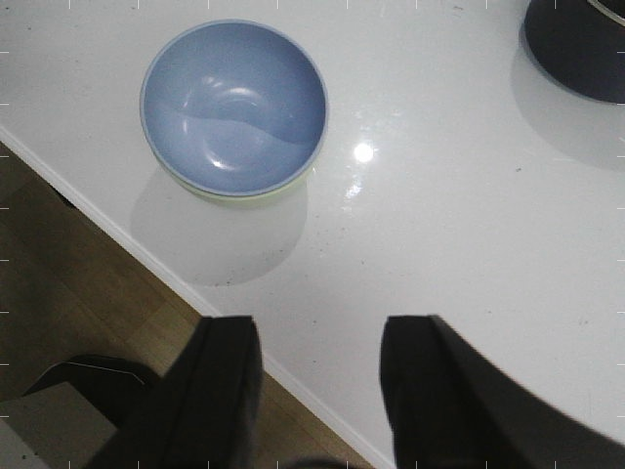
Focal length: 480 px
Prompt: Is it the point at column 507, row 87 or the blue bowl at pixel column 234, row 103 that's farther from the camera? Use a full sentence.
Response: Comparing the point at column 507, row 87 with the blue bowl at pixel column 234, row 103, the object at greater depth is the point at column 507, row 87.

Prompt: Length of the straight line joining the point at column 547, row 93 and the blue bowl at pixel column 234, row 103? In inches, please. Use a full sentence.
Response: In the real scene, the point at column 547, row 93 and the blue bowl at pixel column 234, row 103 are separated by 11.7 inches, point to point.

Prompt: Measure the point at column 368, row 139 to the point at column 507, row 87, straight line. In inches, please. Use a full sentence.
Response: From the point at column 368, row 139 to the point at column 507, row 87 it is 5.9 inches.

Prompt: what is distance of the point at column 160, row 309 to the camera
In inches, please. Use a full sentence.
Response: The estimated depth of the point at column 160, row 309 from the camera is 44.0 inches.

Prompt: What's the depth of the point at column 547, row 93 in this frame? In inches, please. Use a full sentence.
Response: The camera sees the point at column 547, row 93 at a depth of 18.3 inches.

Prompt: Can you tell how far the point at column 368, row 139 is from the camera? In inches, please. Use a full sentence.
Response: From the viewpoint of this photo, the point at column 368, row 139 is 16.9 inches away.

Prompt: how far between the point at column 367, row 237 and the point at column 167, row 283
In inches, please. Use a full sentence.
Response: The point at column 367, row 237 and the point at column 167, row 283 sit about 6.4 inches from each other.

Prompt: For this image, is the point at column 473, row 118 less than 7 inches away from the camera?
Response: No.

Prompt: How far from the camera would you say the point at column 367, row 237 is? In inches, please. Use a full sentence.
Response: In camera coordinates, the point at column 367, row 237 has a depth of 15.4 inches.

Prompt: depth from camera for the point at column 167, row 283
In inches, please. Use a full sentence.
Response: Judging by eye, the point at column 167, row 283 is 14.6 inches from the camera.

